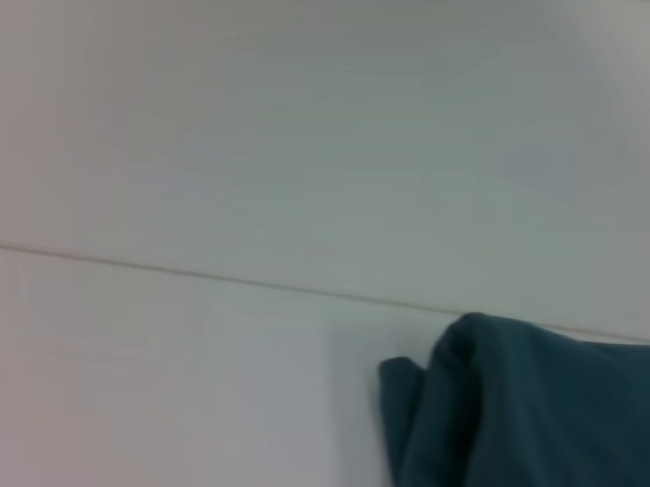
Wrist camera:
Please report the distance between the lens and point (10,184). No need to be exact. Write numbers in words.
Thirty-three centimetres
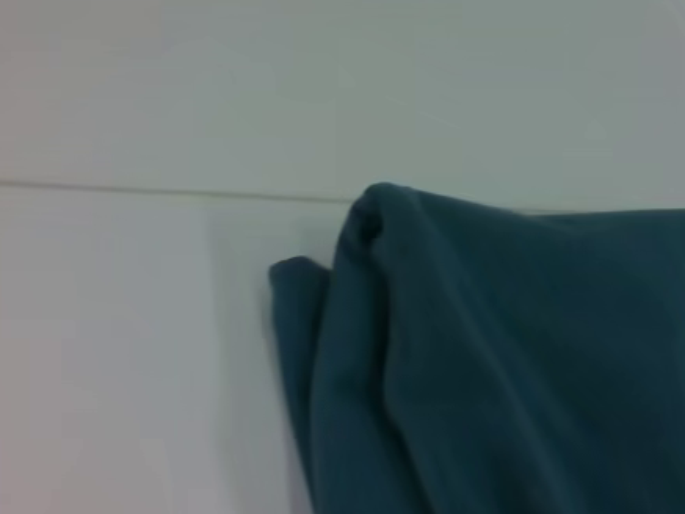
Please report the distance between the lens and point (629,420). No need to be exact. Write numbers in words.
Twenty-seven centimetres
